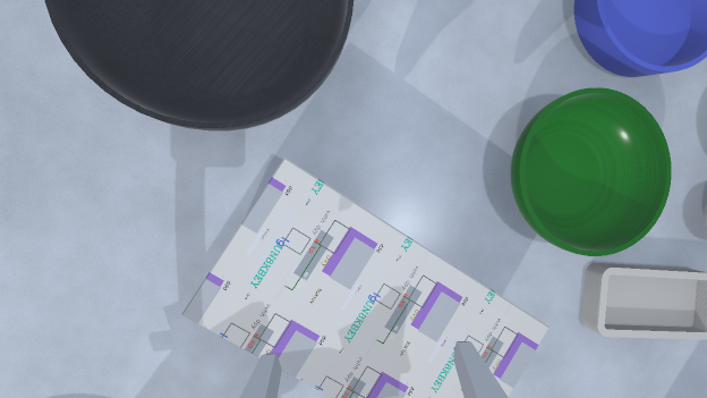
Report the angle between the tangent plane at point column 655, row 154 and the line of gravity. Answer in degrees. 6
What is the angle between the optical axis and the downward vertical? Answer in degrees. 6
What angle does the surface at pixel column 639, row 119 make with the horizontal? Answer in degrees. 83
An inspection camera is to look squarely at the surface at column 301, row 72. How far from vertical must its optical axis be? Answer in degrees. 35
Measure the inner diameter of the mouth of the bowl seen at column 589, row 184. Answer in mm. 94
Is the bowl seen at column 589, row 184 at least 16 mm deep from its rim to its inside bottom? yes
